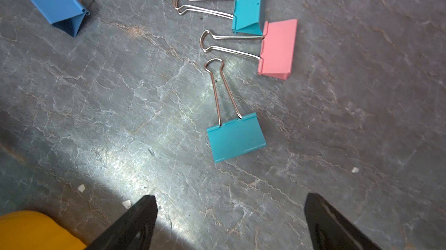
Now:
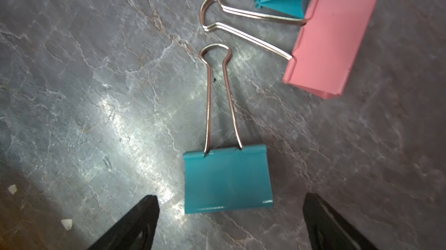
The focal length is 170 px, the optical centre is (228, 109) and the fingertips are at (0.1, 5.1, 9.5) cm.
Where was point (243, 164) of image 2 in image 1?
[244, 126]
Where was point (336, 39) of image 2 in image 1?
[282, 43]
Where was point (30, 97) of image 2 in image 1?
[89, 118]
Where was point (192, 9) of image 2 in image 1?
[194, 41]
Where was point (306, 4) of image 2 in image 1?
[262, 27]
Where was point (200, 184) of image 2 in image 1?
[220, 144]
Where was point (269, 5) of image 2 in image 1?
[241, 30]
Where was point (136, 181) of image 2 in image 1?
[173, 160]
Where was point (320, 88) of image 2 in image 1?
[279, 71]
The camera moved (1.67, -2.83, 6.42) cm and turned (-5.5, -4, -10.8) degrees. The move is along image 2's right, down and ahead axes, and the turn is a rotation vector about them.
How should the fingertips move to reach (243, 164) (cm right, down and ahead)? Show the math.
Match in image 1: (244, 126)
Lens distortion: small
Without the rotation = (244, 126) rotated by (5.5, 4, 10.8) degrees = (254, 114)
Disparity in y = 114 - 164 = -50 px
Pixels from centre = 114 - 109 = 5 px
Depth = (focal length × move down - pixels from centre × move ahead) / disparity = (170 × (-2.83) - 5 × 6.42) / (-50) = (-481.1 - 32.1) / (-50) = -513.2 / (-50) = 10.3 cm
Right of the camera ≈ 0.9 cm
Down from the camera ≈ 3.1 cm
Offset = (right, down, depth) - fingertips = (0.9, 3.1, 10.3) - (0.1, 5.1, 9.5) = (0.8, -2.0, 0.8) cm
Is that point where the fingertips would close? no
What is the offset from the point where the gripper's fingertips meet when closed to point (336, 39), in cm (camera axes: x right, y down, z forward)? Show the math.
Match in image 1: (282, 43)
Lens distortion: small, but non-square pixels can throw off triangulation
Depth ≈ 9.6 cm
Right of the camera ≈ 6.1 cm
Down from the camera ≈ -3.7 cm
Offset = (right, down, depth) - fingertips = (6.1, -3.7, 9.6) - (0.1, 5.1, 9.5) = (6.0, -8.8, 0.1) cm
Is that point where the fingertips would close? no
